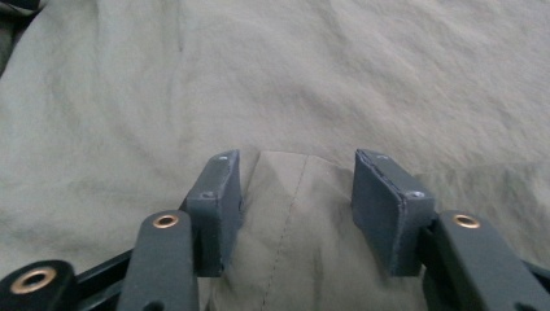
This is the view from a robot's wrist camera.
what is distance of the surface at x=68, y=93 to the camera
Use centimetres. Approximately 13.5 centimetres.
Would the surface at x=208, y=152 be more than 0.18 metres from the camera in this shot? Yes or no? No.
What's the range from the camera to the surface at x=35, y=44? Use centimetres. Approximately 16.1 centimetres.
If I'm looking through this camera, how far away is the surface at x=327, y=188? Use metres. Approximately 0.094 metres.
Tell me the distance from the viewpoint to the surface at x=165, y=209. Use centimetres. Approximately 9.7 centimetres.
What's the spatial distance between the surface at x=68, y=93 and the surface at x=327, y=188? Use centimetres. Approximately 13.1 centimetres.
